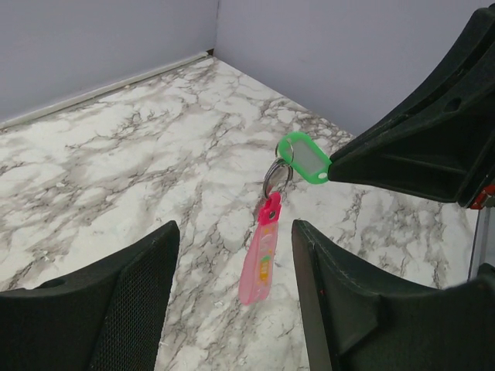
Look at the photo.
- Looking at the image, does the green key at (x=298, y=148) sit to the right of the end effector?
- Yep
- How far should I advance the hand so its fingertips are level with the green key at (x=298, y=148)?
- Roughly 2.5in.
